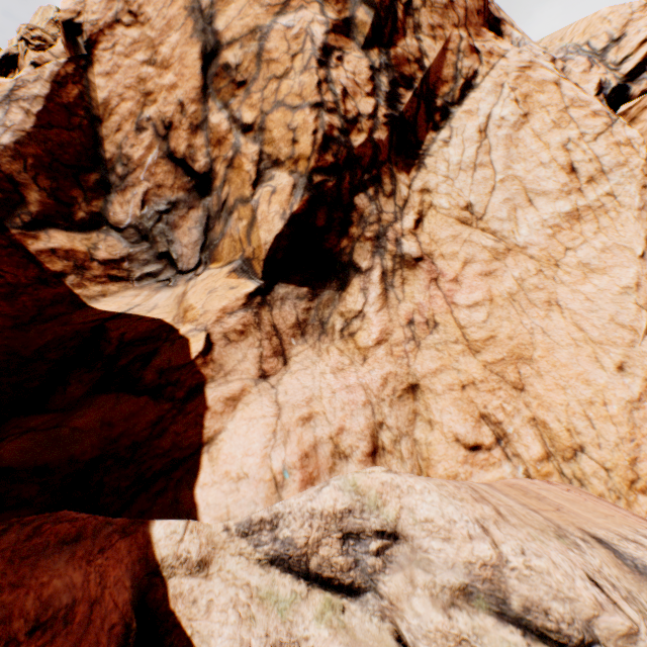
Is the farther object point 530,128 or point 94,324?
point 530,128

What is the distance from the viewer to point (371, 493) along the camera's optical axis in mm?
5258

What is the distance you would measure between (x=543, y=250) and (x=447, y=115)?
21.3 feet

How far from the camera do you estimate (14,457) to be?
5875 millimetres

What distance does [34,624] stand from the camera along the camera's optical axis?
2.86 m

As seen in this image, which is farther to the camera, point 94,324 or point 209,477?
point 94,324

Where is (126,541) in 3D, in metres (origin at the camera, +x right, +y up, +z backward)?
(-2.63, -2.91, -4.33)

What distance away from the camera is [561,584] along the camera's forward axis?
4.10m

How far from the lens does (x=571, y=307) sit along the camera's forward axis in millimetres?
10477

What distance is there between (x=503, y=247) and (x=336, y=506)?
10.6m

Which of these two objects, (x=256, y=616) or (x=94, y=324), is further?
(x=94, y=324)

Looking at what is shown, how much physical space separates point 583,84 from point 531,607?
70.1 ft

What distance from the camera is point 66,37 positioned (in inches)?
533

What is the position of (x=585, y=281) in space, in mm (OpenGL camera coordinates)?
(8806, 1408, -10859)

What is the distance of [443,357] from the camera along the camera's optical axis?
9.63 metres

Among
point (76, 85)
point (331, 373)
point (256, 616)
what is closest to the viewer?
point (256, 616)

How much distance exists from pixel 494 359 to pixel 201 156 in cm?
1214

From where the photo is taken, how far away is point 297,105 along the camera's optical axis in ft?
34.3

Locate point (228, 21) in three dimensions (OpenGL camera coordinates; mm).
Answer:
(-3289, 10501, -11258)

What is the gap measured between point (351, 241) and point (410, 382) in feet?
16.6

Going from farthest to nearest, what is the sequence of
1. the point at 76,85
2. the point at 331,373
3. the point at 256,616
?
the point at 76,85 → the point at 331,373 → the point at 256,616

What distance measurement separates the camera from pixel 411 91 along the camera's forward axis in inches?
465

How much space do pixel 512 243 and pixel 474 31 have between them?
960 centimetres
